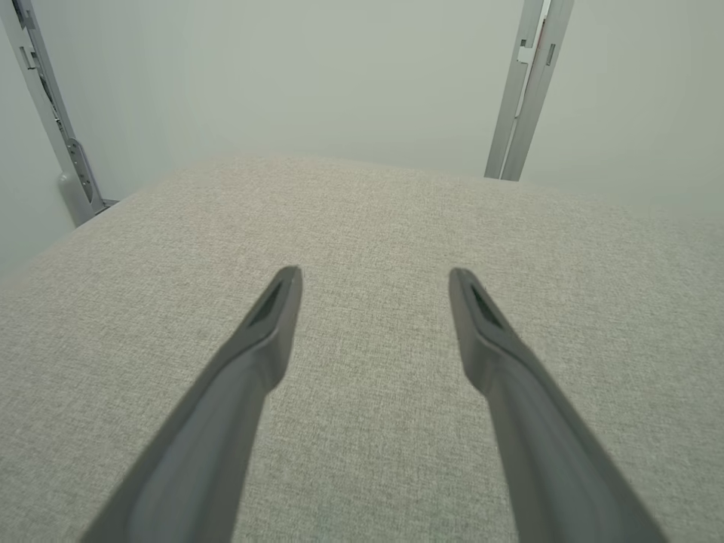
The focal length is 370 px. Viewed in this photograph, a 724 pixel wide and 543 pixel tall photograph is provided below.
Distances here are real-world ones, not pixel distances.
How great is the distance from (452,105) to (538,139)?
18.9 cm

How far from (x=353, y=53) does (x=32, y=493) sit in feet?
2.497

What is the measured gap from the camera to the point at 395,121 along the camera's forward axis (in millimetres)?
757

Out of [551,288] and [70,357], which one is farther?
[551,288]

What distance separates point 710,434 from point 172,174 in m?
0.559

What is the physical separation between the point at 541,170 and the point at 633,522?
2.715 feet

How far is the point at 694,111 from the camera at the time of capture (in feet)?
2.088

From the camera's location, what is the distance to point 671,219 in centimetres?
38.7

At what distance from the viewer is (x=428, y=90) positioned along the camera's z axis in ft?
2.330

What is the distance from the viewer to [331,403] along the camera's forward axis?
205 millimetres

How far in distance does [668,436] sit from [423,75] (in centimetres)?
69.3

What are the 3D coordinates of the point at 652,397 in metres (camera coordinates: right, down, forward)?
(0.168, 0.073, 0.208)

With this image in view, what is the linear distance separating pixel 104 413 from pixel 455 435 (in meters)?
0.189

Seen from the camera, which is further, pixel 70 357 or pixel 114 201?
pixel 114 201

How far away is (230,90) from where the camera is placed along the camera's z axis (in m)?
0.778

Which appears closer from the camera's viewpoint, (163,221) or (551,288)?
(551,288)

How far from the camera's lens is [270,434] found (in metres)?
0.193

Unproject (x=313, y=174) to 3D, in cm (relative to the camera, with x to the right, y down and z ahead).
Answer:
(-5.9, -11.9, 44.3)

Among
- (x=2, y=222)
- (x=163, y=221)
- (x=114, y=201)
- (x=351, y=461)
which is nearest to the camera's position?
(x=351, y=461)

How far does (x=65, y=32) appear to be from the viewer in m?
0.748

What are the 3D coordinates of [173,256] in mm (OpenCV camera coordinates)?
(-156, -13, 301)

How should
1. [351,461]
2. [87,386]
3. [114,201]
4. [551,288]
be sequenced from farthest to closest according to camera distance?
[114,201] → [551,288] → [87,386] → [351,461]

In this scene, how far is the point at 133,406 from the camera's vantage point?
20.1cm
